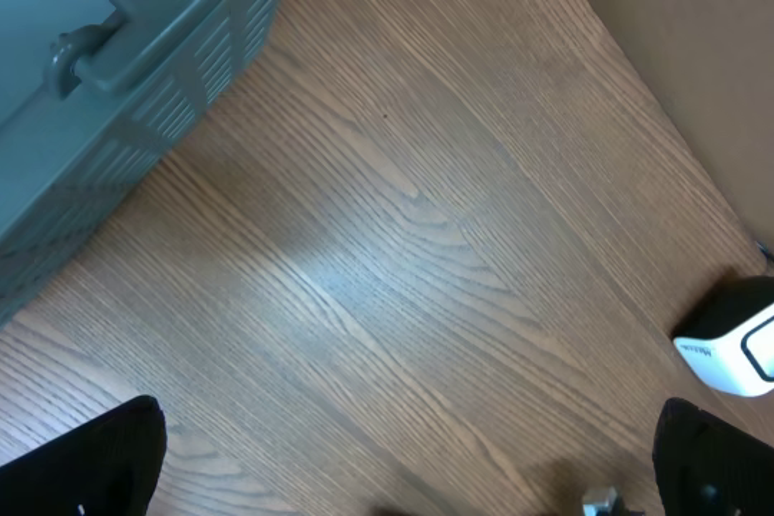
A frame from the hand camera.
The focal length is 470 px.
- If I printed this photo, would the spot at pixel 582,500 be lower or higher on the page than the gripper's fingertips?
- Lower
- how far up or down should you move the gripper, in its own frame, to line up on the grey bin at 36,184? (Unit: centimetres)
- Up by 2.5 cm
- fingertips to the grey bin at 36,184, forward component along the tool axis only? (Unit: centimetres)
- 8.3 cm
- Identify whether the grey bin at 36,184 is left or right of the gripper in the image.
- Left
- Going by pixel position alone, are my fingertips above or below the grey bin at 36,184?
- Below
